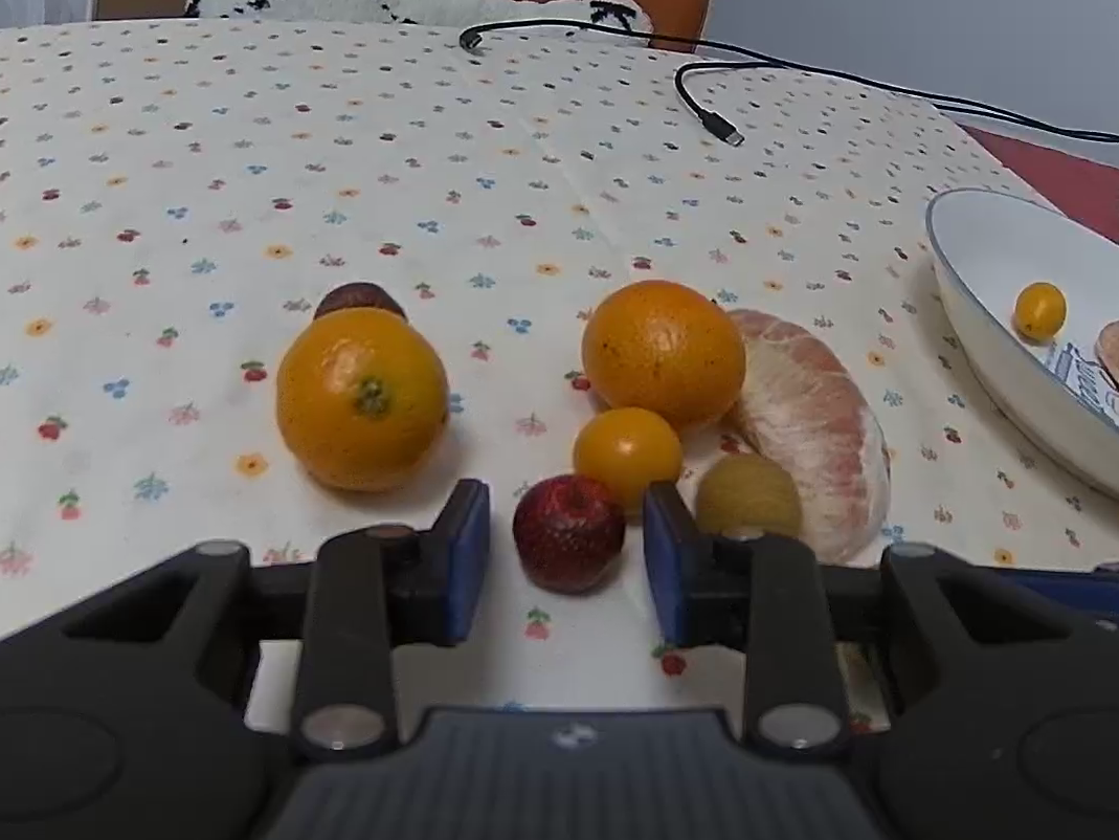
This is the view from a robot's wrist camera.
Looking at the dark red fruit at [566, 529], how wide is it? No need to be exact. Close to 2 centimetres.
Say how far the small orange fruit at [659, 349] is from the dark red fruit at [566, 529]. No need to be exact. 5 centimetres or so.
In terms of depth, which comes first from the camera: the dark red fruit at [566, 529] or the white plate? Going with the dark red fruit.
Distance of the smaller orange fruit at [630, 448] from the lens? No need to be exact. 17 centimetres, roughly.
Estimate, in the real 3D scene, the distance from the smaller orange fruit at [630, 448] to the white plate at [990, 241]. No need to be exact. Roughly 25 centimetres in a straight line.
